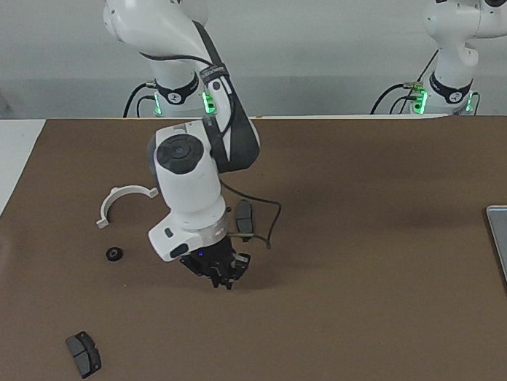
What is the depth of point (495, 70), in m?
1.92
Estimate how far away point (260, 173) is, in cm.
113.2
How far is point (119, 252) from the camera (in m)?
0.98
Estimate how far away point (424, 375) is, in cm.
84.6
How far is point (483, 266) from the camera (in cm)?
98.2
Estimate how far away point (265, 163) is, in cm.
114.6
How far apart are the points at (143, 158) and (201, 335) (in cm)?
50.7
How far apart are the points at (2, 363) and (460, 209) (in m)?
1.00
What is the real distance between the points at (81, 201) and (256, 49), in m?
0.99
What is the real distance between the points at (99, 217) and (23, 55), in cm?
113.9
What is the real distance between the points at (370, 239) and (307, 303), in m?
0.21
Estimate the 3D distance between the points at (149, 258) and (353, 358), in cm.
48.8
